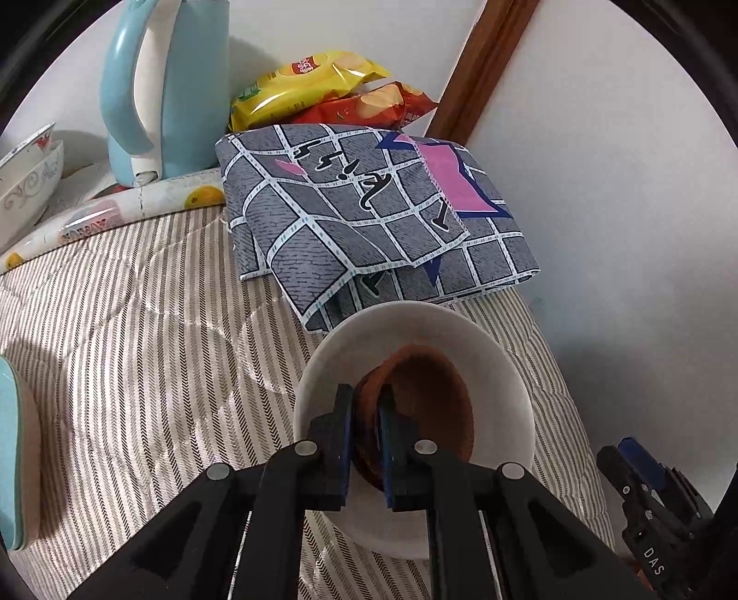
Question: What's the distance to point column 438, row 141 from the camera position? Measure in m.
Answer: about 0.276 m

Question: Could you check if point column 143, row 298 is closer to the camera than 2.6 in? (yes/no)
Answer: no

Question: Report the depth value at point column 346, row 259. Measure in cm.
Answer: about 13.9 cm

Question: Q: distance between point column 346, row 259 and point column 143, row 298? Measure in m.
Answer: about 0.152 m

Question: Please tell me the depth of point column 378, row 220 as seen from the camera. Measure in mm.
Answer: about 207 mm

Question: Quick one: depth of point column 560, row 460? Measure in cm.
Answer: about 18.3 cm

